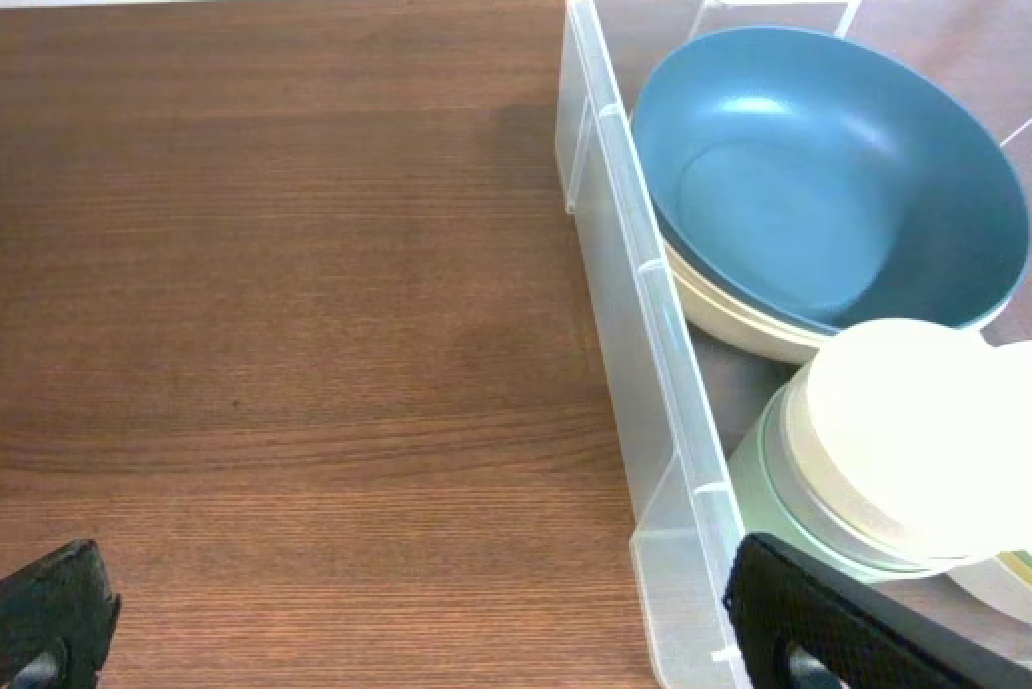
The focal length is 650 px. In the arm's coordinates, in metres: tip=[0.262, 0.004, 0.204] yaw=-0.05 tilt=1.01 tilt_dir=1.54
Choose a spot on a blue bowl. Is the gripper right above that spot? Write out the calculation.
Blue bowl: pixel (835, 190)
Going straight down, the gripper lands at: (433, 682)
Gap right in the image: about 0.238 m
Gap up in the image: about 0.260 m
Image right, in the arm's axes = (cos(yaw), sin(yaw)) = (cos(-0.05), sin(-0.05)) = (0.999, -0.050)
Image up, in the arm's axes = (-sin(yaw), cos(yaw)) = (0.050, 0.999)
Move = gap right * image right + gap up * image up = 0.238 * (0.999, -0.050) + 0.260 * (0.050, 0.999) = (0.251, 0.248) m
New position = tip + move = (0.262, 0.004) + (0.251, 0.248) = (0.513, 0.252) m
Distance to move = sqrt(0.251^2 + 0.248^2) = 0.353 m
Lined up (within 0.02 m)? 0.353 >= 0.02, so no
